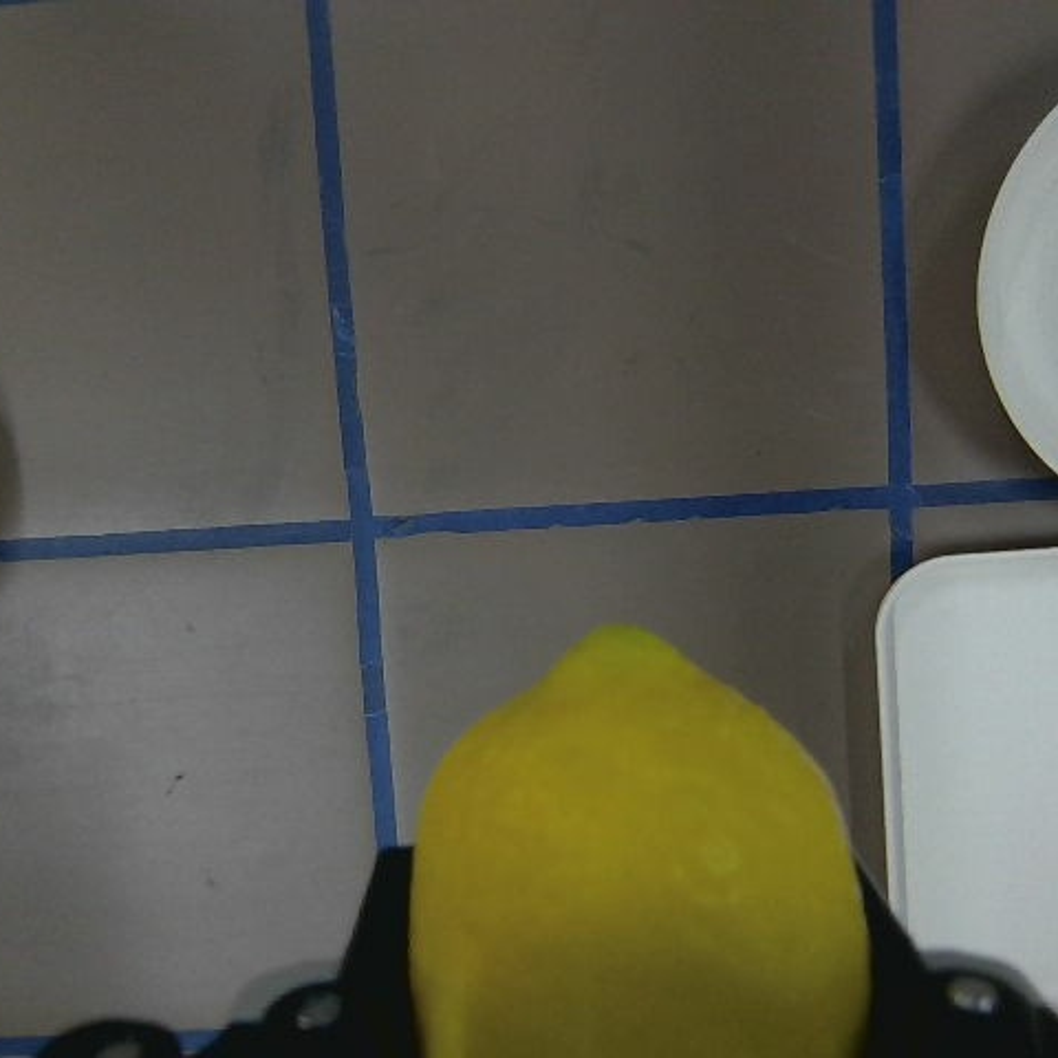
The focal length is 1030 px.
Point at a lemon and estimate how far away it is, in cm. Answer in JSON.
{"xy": [635, 891], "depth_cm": 11.6}
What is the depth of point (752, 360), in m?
0.446
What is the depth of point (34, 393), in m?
0.456
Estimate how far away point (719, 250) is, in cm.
44.1
